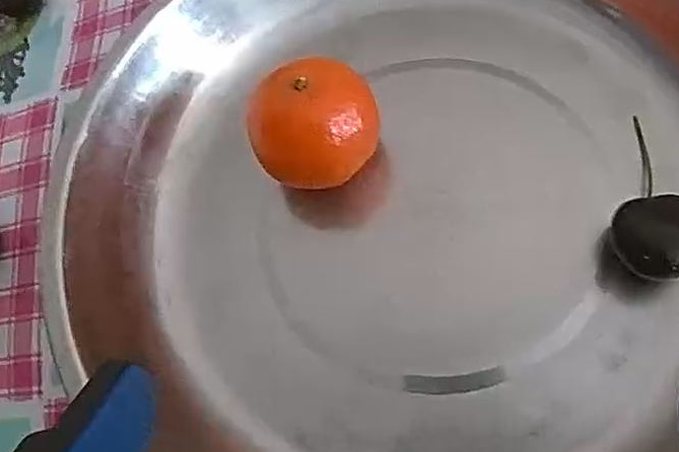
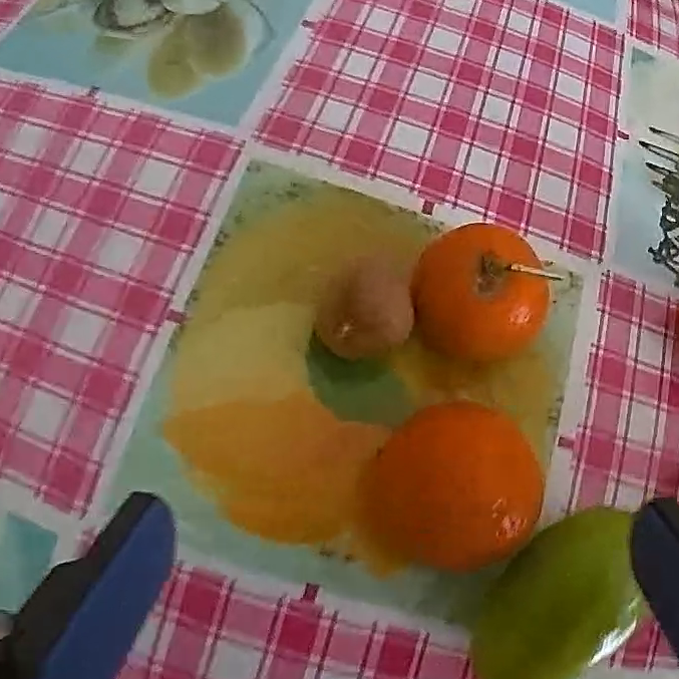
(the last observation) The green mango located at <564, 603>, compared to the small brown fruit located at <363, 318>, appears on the right side in the image.
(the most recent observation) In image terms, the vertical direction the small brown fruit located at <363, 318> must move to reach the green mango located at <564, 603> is down.
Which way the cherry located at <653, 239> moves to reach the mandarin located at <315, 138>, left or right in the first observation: left.
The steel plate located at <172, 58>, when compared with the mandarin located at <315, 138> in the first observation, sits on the left.
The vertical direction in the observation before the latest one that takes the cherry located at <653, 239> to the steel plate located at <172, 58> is up.
